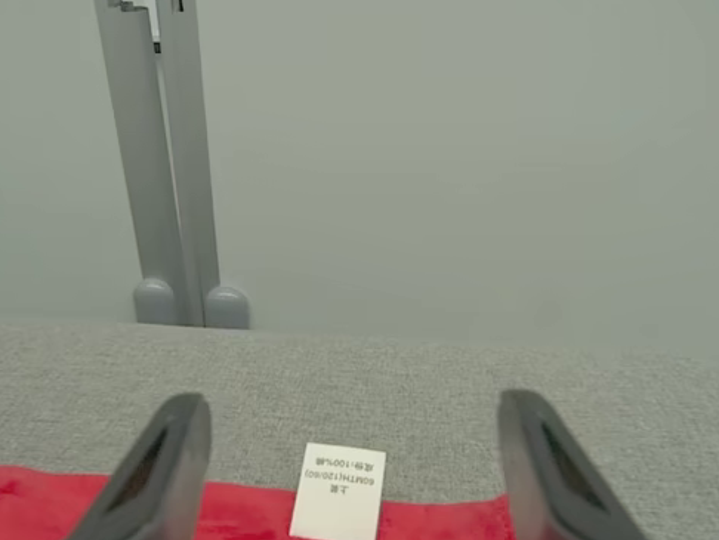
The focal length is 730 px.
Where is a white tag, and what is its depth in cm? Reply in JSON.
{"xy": [338, 494], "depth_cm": 23.3}
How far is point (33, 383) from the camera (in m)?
0.31
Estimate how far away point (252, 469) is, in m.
0.26
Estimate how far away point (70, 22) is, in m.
0.56
